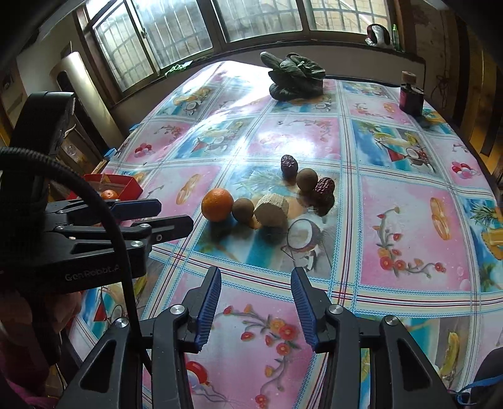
which one closer to camera, the brown kiwi or the leafy green vegetable? Reply in plain English.
The brown kiwi is closer to the camera.
narrower than 4 centimetres, the brown kiwi? (yes/no)
Yes
Let's figure out how wide the orange is. No need to be exact. Reply in plain English.
Best guess: 3 centimetres.
Depth to the orange, please. No need to be exact. Reply in plain English.
Roughly 18 centimetres from the viewpoint.
